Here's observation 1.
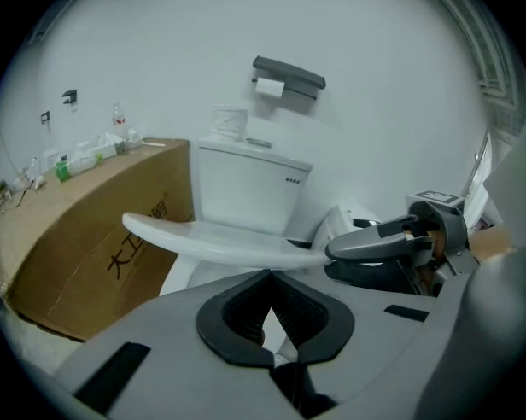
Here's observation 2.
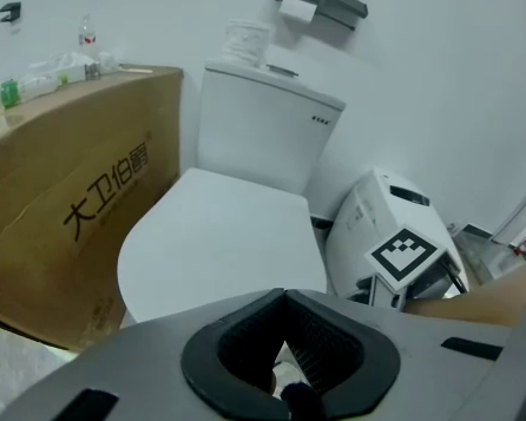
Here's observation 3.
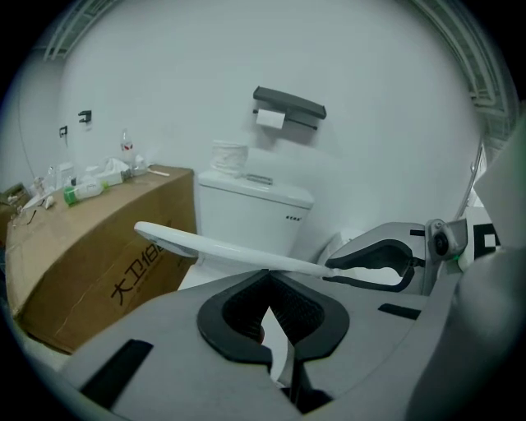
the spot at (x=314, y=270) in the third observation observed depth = 115 mm.
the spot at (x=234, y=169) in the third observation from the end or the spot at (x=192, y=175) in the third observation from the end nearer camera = The spot at (x=234, y=169) in the third observation from the end.
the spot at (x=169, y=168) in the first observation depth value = 468 mm.
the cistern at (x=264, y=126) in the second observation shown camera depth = 427 mm.
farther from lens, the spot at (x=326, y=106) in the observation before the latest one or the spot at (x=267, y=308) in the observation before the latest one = The spot at (x=326, y=106) in the observation before the latest one.
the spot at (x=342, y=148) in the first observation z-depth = 561 mm.
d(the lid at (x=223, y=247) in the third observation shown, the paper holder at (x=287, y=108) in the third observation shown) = 534 mm.
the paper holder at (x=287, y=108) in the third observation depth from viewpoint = 397 mm.
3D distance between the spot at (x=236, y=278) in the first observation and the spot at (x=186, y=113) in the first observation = 741 mm.
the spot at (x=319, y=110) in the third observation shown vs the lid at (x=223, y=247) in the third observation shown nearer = The lid at (x=223, y=247) in the third observation shown.
